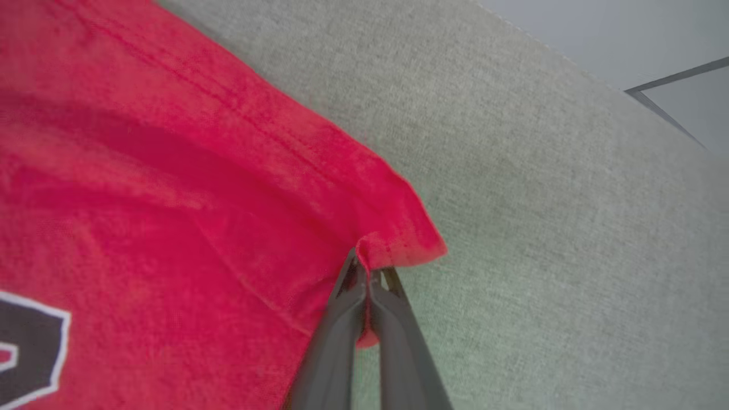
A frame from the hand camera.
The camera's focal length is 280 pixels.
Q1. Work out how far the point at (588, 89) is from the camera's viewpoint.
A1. Approximately 13 cm.

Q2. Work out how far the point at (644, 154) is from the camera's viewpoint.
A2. Approximately 13 cm.

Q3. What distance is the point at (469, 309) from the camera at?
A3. Approximately 12 cm.

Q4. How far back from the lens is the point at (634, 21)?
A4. Approximately 26 cm.

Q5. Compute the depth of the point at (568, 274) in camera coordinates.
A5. Approximately 12 cm.

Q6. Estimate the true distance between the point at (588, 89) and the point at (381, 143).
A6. Approximately 10 cm.

